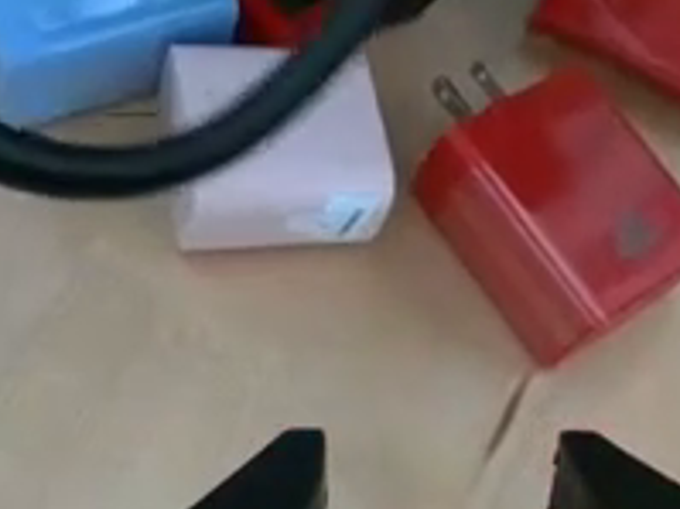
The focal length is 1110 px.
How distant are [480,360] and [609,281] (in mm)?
34

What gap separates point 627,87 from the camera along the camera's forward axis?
301mm

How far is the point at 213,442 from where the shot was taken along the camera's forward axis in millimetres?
224

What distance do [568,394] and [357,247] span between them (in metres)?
0.059

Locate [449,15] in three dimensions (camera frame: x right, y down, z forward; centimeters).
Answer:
(2.9, -6.3, 29.6)

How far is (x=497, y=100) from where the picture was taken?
0.263 metres

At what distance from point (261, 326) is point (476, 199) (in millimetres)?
55

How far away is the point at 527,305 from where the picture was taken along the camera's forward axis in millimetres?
247

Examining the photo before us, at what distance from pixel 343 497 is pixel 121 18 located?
111mm

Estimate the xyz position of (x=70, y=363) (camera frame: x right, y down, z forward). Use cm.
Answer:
(-5.5, 2.2, 22.4)

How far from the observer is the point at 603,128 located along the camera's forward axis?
254mm

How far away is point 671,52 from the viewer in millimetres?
287

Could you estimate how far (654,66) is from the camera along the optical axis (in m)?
0.288

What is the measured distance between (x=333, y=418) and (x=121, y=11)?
97 mm

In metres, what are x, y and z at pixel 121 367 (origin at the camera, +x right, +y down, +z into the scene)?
(-0.045, 0.023, 0.226)

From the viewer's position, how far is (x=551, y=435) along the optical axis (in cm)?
24.6

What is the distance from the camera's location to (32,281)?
22.9cm

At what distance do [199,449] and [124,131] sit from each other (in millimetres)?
76
